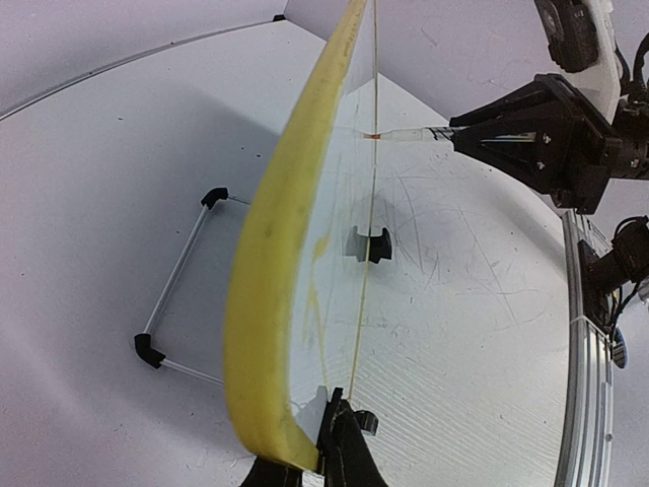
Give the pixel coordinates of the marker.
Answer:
(405, 134)

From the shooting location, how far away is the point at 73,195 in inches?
9.61

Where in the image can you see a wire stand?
[176,271]

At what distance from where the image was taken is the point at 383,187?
0.397m

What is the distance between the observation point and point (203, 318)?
234mm

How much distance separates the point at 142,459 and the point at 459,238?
1.277ft

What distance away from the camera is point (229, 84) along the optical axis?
0.411 meters

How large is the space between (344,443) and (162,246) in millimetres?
227

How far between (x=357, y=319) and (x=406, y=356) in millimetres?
55

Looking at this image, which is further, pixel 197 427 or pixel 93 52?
pixel 93 52

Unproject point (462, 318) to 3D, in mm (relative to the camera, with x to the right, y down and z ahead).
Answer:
(150, 82, 325)

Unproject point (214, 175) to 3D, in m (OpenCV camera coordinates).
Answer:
(-0.096, -0.059, 0.315)

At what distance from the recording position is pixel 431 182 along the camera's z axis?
0.445 meters

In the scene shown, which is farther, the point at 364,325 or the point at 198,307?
the point at 364,325

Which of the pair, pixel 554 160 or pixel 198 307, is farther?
pixel 198 307

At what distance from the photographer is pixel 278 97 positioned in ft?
1.408

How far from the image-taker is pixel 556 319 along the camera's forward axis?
0.389m

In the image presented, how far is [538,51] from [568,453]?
617 millimetres

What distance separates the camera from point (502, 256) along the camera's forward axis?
1.358 ft
